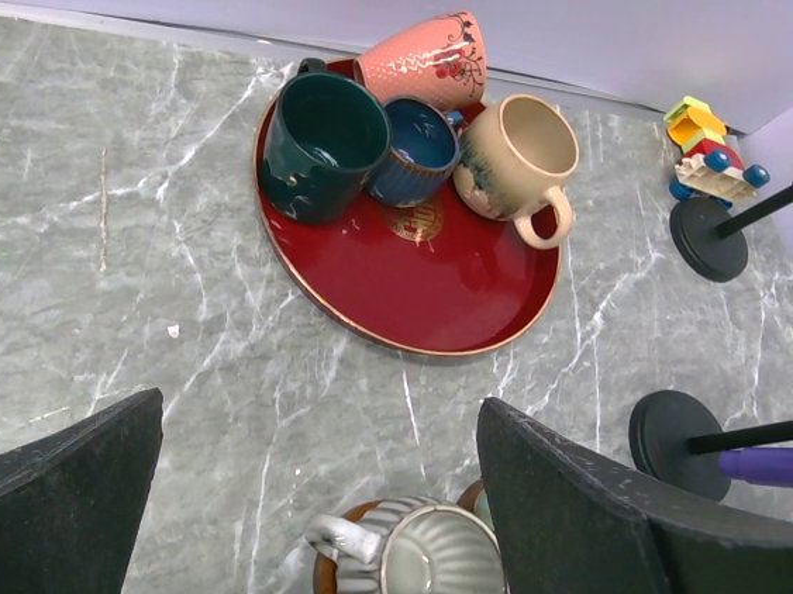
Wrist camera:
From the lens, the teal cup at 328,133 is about 45.3cm away.
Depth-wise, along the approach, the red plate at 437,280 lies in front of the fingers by 27.4cm.
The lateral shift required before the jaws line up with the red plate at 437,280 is 8.8cm right.
